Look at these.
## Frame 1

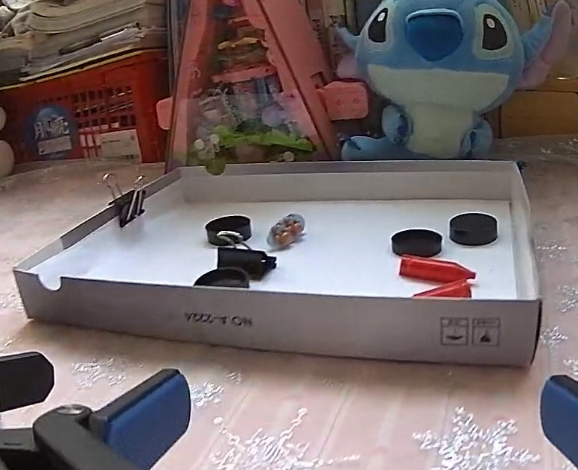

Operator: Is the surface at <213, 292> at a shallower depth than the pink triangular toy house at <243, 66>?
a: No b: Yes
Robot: b
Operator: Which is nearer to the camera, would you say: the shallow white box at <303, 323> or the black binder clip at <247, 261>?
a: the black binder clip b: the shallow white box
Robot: b
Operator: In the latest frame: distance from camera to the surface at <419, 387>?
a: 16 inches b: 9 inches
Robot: b
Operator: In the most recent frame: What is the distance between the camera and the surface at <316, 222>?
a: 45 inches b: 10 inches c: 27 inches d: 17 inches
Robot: d
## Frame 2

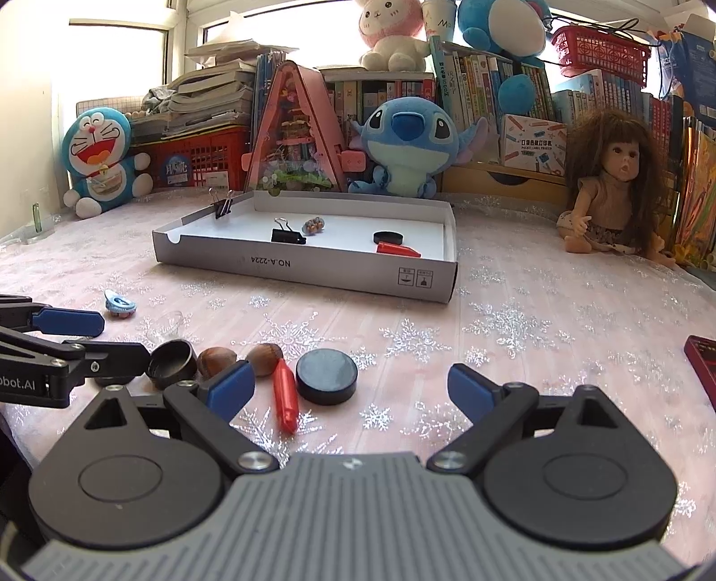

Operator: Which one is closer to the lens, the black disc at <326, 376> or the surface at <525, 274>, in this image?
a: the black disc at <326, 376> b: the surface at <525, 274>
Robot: a
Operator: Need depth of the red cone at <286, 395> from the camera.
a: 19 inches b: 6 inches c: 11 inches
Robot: b
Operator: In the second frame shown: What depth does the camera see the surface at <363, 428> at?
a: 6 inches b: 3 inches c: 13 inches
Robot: a
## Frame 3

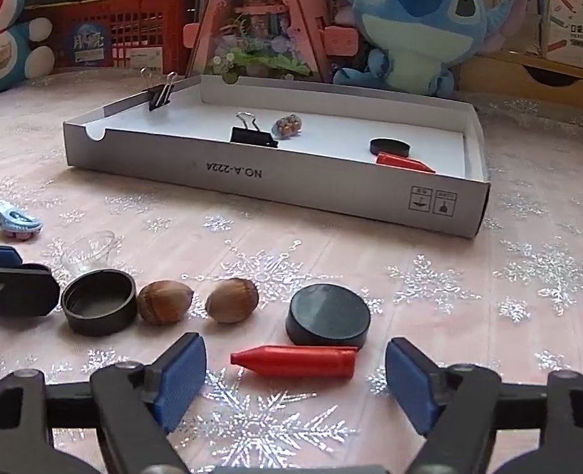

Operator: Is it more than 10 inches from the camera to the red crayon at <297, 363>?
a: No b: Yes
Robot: a
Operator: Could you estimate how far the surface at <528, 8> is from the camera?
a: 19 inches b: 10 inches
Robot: a
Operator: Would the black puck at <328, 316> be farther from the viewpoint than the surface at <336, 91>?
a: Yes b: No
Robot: b
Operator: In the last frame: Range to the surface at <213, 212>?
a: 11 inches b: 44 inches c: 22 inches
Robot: a
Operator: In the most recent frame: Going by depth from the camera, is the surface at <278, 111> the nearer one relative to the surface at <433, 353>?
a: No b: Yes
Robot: a
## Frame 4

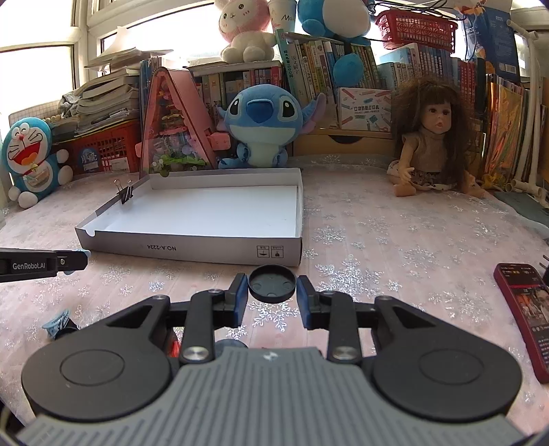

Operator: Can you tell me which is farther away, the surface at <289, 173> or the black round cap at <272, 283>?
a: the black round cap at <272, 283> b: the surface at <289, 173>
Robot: b
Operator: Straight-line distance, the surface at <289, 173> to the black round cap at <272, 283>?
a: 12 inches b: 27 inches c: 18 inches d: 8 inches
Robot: a
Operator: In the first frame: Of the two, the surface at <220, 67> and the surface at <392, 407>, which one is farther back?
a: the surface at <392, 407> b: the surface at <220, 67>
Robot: b
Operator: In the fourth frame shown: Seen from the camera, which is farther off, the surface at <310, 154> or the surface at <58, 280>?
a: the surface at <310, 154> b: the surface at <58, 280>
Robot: a
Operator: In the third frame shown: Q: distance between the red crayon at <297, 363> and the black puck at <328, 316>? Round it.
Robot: 1 inch
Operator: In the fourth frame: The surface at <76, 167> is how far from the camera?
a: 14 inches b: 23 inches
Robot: b
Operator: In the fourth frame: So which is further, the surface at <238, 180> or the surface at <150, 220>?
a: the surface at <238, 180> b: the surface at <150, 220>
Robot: a
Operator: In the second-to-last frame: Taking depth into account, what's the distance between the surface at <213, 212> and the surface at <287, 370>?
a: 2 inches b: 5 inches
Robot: b
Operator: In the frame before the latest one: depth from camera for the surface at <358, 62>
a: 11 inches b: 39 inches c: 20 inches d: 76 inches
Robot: c
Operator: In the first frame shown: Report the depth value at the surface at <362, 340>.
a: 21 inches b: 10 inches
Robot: b
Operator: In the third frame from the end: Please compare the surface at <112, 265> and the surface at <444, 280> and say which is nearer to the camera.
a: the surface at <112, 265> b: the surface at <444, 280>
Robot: b
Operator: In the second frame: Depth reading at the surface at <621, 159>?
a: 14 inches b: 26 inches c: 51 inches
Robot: a
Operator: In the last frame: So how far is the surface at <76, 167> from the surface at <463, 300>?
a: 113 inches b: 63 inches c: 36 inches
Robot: c
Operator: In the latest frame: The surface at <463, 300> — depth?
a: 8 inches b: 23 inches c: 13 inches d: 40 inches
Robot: a
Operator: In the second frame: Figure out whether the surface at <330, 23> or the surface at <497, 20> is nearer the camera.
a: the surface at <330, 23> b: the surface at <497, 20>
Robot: b
